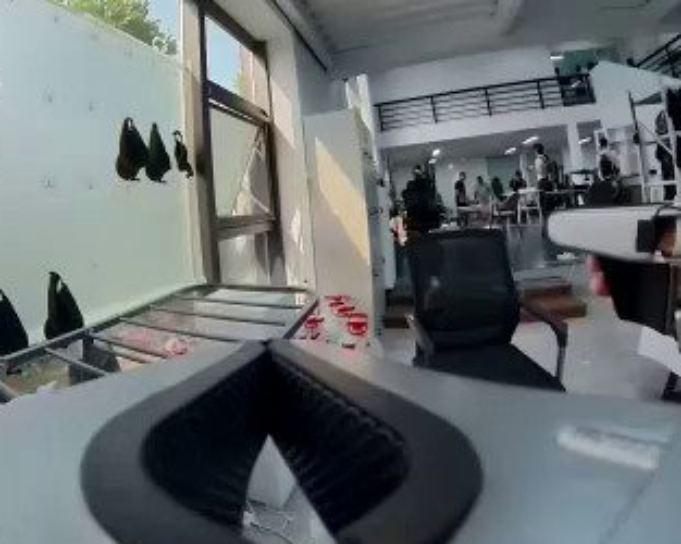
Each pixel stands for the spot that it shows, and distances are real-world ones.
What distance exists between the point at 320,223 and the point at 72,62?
1.852 metres

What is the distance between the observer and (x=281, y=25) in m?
2.012

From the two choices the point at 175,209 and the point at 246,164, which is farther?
the point at 246,164

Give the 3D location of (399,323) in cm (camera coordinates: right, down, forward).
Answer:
(51.9, 45.4, 305.2)

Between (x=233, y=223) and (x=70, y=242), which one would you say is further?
(x=233, y=223)

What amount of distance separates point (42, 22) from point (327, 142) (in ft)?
6.216

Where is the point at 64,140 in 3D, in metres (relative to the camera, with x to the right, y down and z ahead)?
(-0.957, -0.424, 0.819)

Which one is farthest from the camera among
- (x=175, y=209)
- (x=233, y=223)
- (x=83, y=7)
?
(x=233, y=223)

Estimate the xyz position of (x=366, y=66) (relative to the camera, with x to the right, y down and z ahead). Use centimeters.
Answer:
(37.2, -213.3, 309.2)

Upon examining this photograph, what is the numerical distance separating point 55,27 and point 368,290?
2303 mm

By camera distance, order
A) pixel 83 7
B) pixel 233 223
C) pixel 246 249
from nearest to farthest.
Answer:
pixel 83 7
pixel 233 223
pixel 246 249

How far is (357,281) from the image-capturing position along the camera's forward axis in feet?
7.831

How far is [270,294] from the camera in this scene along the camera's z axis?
3.090ft

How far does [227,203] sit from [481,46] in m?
2.902

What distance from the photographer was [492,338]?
1.569 metres

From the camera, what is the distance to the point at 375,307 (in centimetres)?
246.2

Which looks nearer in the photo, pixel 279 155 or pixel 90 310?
pixel 90 310

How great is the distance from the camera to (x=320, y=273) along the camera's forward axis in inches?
96.33

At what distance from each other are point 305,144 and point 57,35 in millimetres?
1789

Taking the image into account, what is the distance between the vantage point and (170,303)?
870 millimetres

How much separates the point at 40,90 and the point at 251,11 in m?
1.698

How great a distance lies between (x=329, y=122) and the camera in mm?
2219

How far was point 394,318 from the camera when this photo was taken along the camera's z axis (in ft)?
10.037
